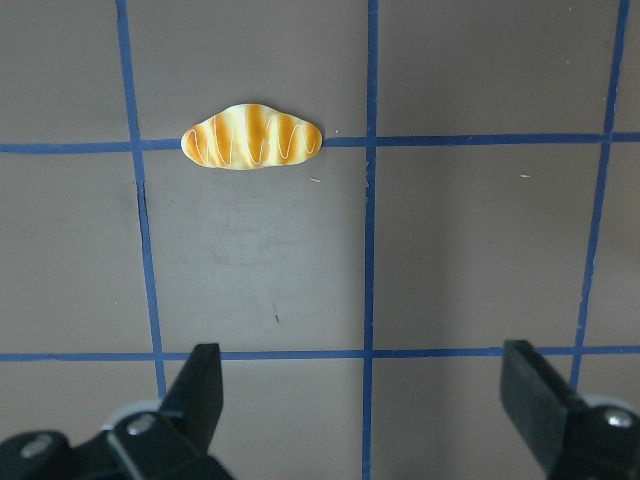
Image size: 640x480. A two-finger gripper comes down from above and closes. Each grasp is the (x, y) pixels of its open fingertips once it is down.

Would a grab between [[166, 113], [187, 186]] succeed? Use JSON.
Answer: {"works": false, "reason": "slips"}

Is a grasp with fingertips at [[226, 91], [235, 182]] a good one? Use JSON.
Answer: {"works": true}

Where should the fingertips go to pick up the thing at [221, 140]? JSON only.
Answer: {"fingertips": [[249, 94], [257, 177]]}

